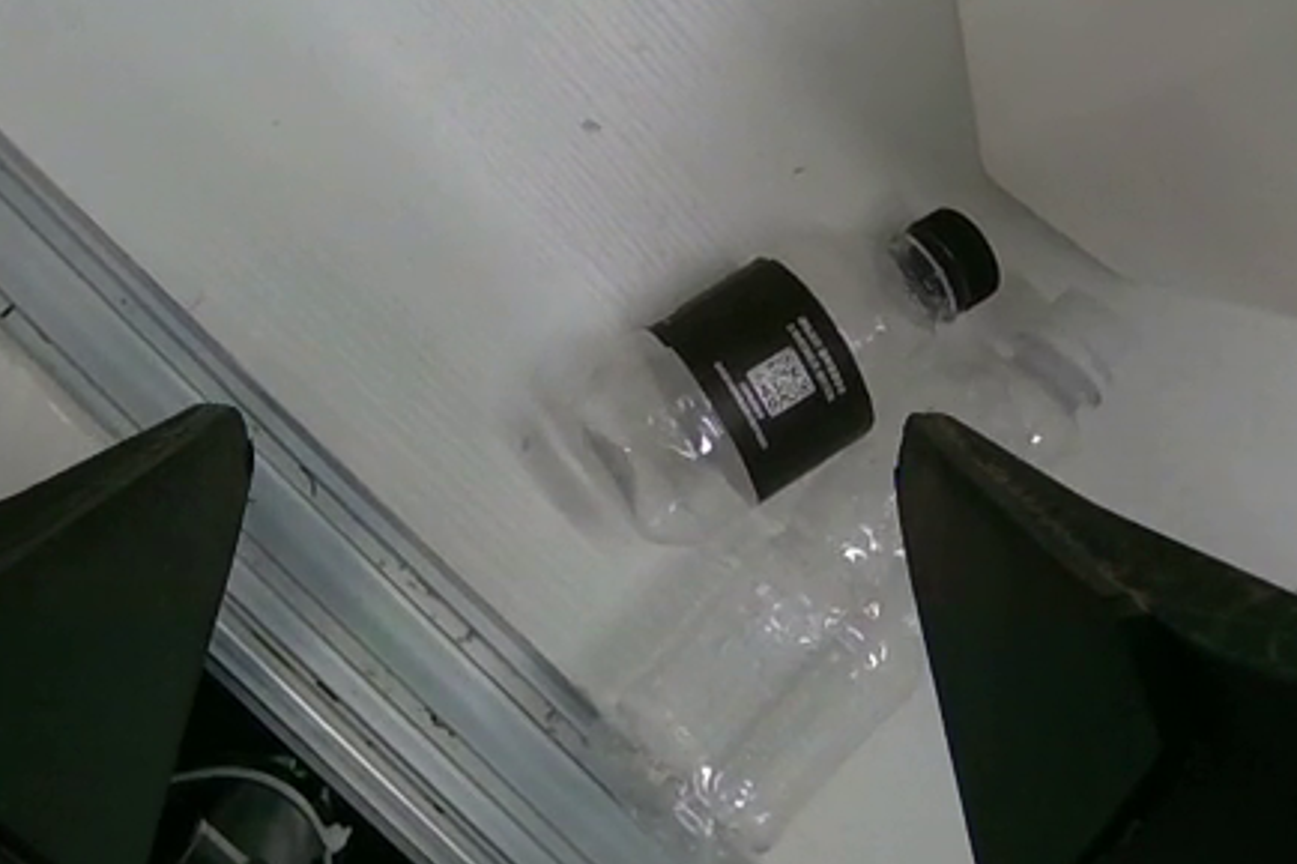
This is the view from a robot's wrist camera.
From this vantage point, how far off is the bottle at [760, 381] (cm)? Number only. 32.8
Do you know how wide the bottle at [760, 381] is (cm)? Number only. 5.9
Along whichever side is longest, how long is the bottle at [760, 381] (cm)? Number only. 15.0
